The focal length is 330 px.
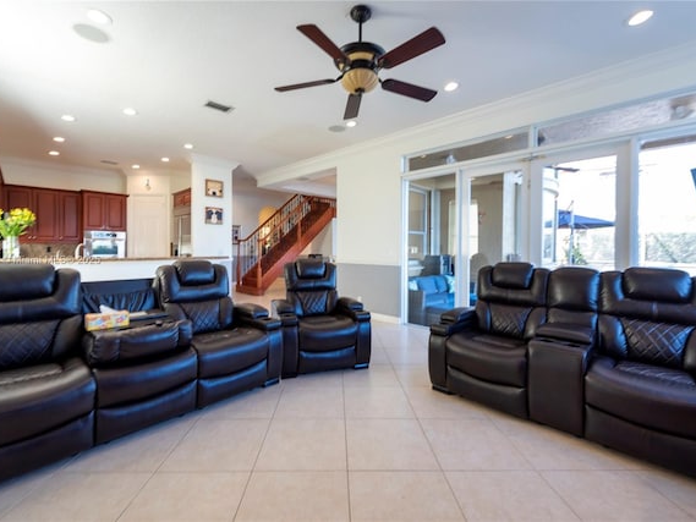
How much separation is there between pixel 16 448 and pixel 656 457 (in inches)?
134

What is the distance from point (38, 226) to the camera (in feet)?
20.9

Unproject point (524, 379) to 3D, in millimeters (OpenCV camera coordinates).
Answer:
(1277, 864, 2434)

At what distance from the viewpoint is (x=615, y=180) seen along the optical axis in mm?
3611

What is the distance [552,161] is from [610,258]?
1.26 metres

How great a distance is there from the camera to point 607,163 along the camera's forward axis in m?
3.69

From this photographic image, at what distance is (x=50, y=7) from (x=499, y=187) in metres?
4.88

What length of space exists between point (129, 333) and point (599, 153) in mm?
4783

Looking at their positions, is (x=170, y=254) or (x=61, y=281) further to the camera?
(x=170, y=254)

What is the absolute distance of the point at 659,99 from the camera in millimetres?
3315

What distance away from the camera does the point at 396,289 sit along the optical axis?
17.8 ft

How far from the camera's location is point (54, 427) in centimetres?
172

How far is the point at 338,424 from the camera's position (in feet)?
7.76

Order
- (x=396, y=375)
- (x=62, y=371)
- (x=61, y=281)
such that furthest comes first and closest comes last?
(x=396, y=375)
(x=61, y=281)
(x=62, y=371)

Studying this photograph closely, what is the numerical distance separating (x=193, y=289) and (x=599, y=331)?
11.5 ft

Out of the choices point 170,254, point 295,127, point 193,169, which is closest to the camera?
point 295,127

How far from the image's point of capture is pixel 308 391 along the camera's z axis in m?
2.93

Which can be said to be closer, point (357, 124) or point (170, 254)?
point (357, 124)

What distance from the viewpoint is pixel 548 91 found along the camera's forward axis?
3802 millimetres

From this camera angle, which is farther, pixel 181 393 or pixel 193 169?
pixel 193 169

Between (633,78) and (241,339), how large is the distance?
178 inches

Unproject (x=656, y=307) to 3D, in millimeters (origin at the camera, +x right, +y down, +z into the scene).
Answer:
(2279, 345, 2520)

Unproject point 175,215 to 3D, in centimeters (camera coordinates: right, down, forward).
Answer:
(-435, -114, 807)
